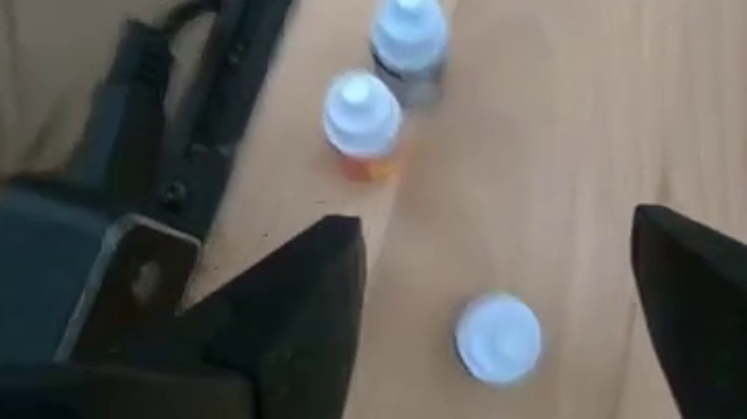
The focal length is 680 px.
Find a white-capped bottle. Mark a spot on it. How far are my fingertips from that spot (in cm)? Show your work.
Where the fingertips would meet: at (503, 226), depth ≈ 10.9 cm
White-capped bottle: at (496, 337), depth ≈ 13.2 cm
Ahead = object depth − fingertip depth = 13.2 − 10.9 = 2.3 cm
Right of the fingertips ≈ 0.1 cm
Down from the fingertips ≈ 2.5 cm
Straight-line distance = √(ahead² + right² + down²) = √(2.3² + 0.1² + 2.5²) = 3.4 cm
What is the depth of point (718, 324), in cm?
8.1
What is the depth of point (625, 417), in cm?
16.5
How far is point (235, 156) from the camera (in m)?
0.18
